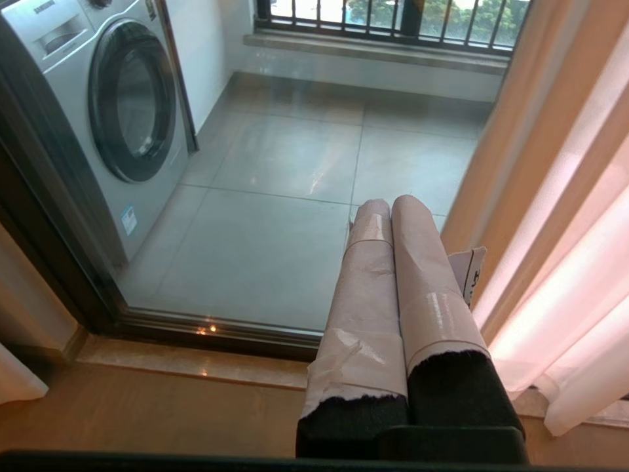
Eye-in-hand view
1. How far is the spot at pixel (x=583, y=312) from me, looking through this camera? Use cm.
about 72.6 centimetres
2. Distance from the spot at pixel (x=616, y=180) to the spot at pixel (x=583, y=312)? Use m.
about 0.318 metres
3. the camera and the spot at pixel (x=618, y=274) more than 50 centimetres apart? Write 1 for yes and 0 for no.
1
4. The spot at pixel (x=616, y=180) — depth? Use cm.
about 51.2 centimetres
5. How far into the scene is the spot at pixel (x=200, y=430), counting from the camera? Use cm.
about 99.1 centimetres
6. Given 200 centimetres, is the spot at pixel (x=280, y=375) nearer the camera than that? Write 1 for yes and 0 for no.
1
